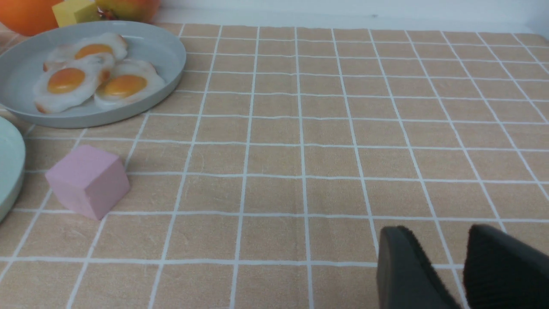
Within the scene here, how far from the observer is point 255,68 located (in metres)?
0.43

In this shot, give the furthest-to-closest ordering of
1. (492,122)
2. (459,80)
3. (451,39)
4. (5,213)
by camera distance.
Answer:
(451,39), (459,80), (492,122), (5,213)

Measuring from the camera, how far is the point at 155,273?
0.814 ft

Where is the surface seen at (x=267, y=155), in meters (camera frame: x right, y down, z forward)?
(-0.013, -0.005, 0.330)

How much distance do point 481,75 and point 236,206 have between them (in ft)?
1.06

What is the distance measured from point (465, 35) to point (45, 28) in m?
0.52

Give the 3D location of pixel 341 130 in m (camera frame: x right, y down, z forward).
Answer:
(0.054, -0.029, 0.358)

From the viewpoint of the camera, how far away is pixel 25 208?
28.2 centimetres

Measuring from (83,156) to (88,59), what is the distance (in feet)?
0.57

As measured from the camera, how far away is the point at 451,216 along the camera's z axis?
0.29 meters

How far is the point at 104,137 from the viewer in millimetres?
339

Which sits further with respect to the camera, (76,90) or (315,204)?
(76,90)

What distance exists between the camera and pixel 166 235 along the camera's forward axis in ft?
0.88

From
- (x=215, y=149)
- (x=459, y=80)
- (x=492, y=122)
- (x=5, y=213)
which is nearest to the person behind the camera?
(x=5, y=213)

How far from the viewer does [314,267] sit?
255 millimetres

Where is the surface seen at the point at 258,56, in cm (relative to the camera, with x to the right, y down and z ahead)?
(-2.8, -12.1, 45.0)

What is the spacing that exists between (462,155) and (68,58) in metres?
0.41

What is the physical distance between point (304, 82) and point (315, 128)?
78 mm

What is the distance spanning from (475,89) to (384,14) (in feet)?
0.62

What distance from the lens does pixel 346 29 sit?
509 mm

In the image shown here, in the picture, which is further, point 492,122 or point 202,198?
point 492,122

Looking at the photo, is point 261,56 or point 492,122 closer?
point 492,122

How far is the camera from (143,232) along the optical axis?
0.886 ft
